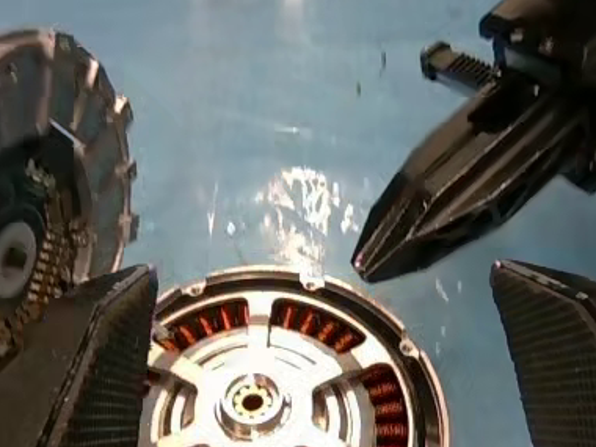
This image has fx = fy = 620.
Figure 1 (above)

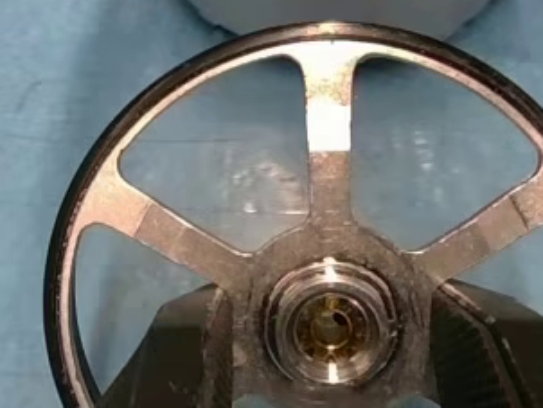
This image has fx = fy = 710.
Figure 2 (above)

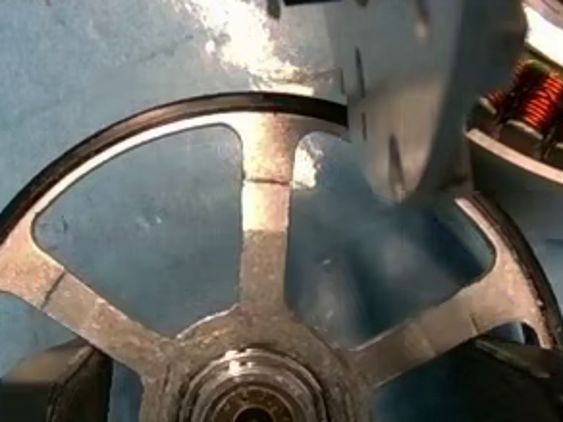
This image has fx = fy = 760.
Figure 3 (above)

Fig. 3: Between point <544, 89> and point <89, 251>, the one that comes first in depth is point <544, 89>.
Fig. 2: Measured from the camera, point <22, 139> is 159 millimeters away.
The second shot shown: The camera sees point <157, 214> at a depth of 114 millimeters.
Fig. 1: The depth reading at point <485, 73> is 194 millimeters.
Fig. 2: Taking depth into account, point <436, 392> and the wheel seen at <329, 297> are 22 millimeters apart.
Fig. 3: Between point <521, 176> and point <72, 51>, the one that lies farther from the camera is point <72, 51>.
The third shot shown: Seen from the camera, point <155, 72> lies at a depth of 139 millimeters.
